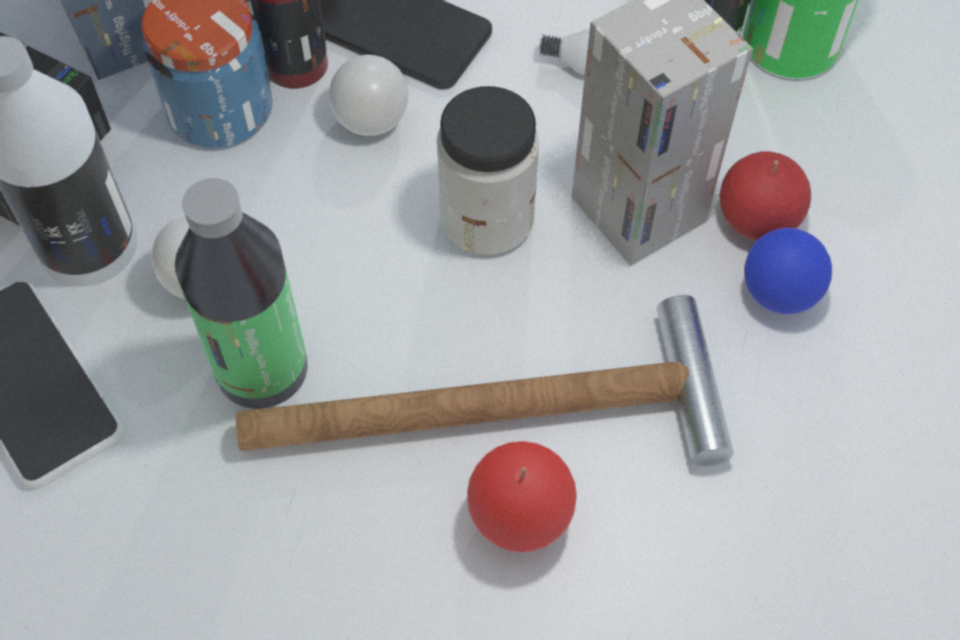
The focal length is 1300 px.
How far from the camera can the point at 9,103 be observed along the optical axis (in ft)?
2.430

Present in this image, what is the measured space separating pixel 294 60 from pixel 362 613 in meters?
0.406

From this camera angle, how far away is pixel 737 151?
0.936 metres

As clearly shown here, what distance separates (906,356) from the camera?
85.2 cm

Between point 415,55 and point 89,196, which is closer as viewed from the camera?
point 89,196

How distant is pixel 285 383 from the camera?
2.682 feet

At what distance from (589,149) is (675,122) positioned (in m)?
0.096

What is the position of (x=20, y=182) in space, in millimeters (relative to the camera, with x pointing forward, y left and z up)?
(775, 275, 82)

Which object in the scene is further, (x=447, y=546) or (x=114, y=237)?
(x=114, y=237)

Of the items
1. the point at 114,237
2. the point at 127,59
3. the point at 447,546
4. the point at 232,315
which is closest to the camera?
the point at 232,315

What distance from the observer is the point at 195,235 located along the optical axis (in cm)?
69.9

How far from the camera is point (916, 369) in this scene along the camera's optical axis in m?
0.847

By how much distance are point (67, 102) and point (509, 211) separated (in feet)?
0.922

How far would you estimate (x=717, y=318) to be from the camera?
866 millimetres

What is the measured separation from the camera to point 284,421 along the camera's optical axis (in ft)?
2.623

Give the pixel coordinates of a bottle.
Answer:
(240,298)

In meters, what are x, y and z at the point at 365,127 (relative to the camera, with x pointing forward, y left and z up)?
(0.911, 0.081, 0.135)

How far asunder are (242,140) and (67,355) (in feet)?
0.662
